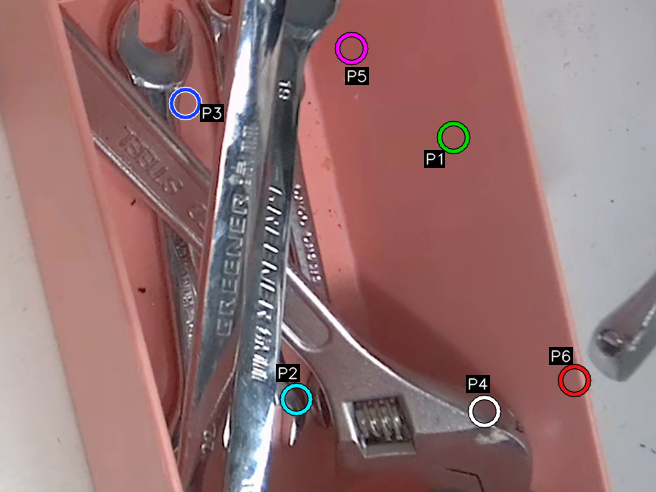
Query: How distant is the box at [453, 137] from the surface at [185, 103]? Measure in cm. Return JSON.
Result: {"estimate_cm": 9.9}
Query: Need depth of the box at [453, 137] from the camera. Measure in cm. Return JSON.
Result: {"estimate_cm": 27.1}
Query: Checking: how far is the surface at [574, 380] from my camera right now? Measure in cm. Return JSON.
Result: {"estimate_cm": 26.1}
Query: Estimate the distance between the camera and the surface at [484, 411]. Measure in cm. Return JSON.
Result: {"estimate_cm": 27.6}
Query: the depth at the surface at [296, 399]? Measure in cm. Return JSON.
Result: {"estimate_cm": 29.1}
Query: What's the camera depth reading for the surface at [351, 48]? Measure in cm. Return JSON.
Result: {"estimate_cm": 28.9}
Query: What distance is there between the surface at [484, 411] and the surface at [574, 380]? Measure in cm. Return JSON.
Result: {"estimate_cm": 3.1}
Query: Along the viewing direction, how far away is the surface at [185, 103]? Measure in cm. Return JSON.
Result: {"estimate_cm": 25.4}
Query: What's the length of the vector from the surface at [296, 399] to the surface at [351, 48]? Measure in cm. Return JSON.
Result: {"estimate_cm": 13.7}
